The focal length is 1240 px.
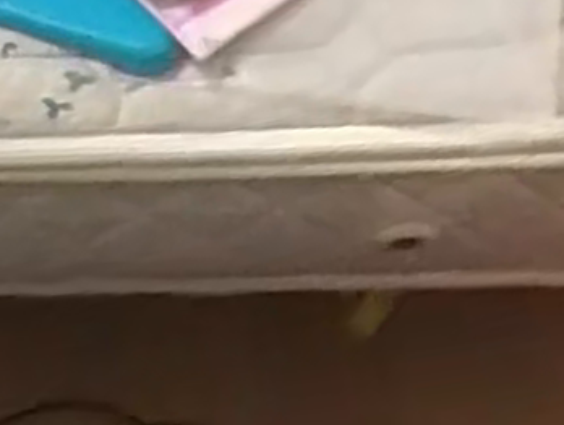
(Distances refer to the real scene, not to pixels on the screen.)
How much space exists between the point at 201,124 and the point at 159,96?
27 millimetres

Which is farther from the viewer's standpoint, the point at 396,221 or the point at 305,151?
the point at 396,221

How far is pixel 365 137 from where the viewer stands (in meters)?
0.649

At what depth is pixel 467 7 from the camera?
682 mm

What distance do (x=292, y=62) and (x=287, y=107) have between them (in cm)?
2.8

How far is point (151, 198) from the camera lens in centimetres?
68.0

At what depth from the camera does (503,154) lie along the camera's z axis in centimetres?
64.9

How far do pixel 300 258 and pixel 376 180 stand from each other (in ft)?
0.401

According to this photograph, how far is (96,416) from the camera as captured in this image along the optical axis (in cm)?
115.7

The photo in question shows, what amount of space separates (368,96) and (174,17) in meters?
0.111

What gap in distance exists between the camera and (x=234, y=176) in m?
0.655

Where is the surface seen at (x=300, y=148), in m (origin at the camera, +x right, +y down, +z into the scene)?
(0.010, -0.033, 0.648)

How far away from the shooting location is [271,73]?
2.162ft

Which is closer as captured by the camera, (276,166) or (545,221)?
(276,166)

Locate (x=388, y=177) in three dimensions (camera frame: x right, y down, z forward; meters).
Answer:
(0.056, -0.019, 0.662)

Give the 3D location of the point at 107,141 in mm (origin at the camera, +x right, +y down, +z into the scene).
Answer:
(-90, -37, 645)

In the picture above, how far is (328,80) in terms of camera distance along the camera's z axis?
661 millimetres

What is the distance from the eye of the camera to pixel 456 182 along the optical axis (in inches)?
26.29

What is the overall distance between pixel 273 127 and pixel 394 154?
6.5cm
